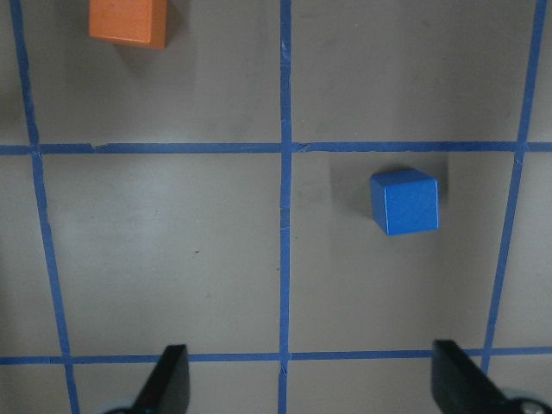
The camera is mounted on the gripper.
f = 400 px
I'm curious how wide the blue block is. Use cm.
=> 6.1
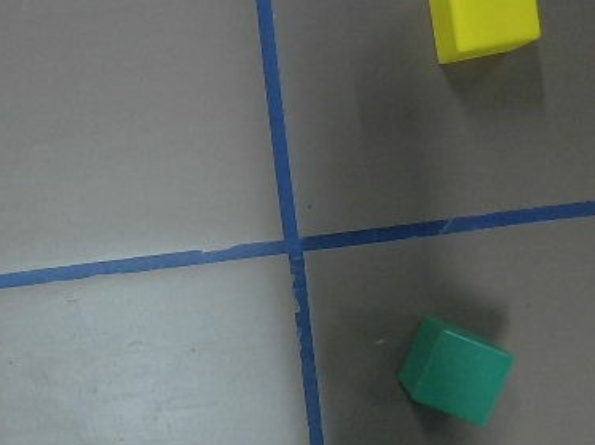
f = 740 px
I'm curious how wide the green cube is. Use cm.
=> 6.0
